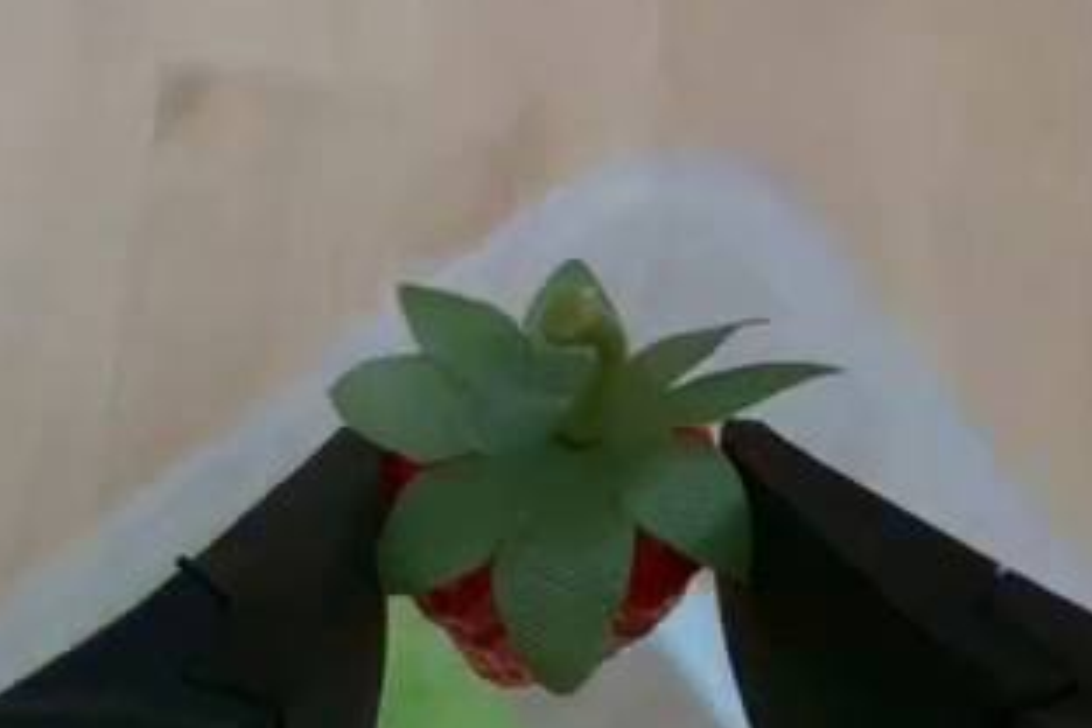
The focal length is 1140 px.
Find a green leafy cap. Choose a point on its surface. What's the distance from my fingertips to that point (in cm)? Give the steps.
Where the fingertips would meet: pixel (548, 473), depth ~ 10.9 cm
Green leafy cap: pixel (537, 516), depth ~ 9.1 cm
Ahead = object depth - fingertip depth = 9.1 - 10.9 = -1.8 cm
Right of the fingertips ~ -0.3 cm
Down from the fingertips ~ 0.0 cm
Total distance = sqrt(ahead**2 + right**2 + down**2) = sqrt((-1.8)**2 + (-0.3)**2 + 0.0**2) = 1.8 cm
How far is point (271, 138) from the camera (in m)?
0.21
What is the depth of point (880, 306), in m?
0.22
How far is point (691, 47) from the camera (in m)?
0.22
